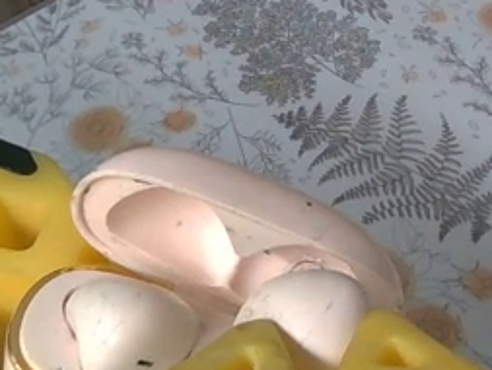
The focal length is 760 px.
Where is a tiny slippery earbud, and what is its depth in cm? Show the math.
Pixel: (133, 330)
Edge pixels: (78, 351), (181, 300)
Apparent size = √((181 - 78)² + (351 - 300)²) = 115 px
Real size ≈ 1.5 cm
Distance = focal length · real size / apparent size = 760 · 1.5 / 115 = 9.9 cm
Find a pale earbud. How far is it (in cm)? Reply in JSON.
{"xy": [319, 308], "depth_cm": 8.8}
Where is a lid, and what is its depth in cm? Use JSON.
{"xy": [199, 222], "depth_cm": 11.9}
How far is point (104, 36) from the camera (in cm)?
58.4
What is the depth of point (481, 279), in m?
0.419
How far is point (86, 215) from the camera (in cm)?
11.8
